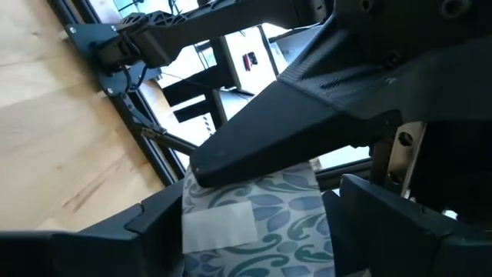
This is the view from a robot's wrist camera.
Under 2.8 cm from my fingertips to the patterned holder near (290, 252)?
A) No
B) Yes
A
